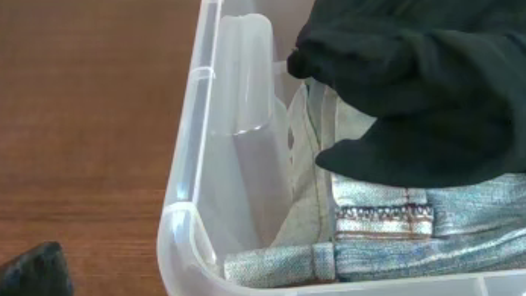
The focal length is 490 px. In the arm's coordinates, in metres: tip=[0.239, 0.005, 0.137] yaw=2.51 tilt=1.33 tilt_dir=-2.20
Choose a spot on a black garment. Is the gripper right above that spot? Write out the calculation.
Black garment: pixel (463, 59)
Where the gripper would land: below the picture
Error right in the picture ≈ 0.052 m
Error up in the picture ≈ 0.086 m
Picture right, in the arm's axes = (cos(yaw), sin(yaw)) = (cos(2.51), sin(2.51)) = (-0.807, 0.590)
Picture up, in the arm's axes = (-sin(yaw), cos(yaw)) = (-0.590, -0.807)
Move = error right · picture right + error up · picture up = 0.052 · (-0.807, 0.590) + 0.086 · (-0.590, -0.807) = (-0.093, -0.039) m
Target = tip + move = (0.239, 0.005) + (-0.093, -0.039) = (0.146, -0.034) m
Distance to move = √((-0.093)² + (-0.039)²) = 0.101 m
Lined up (within 0.02 m)? 0.101 ≥ 0.02, so no
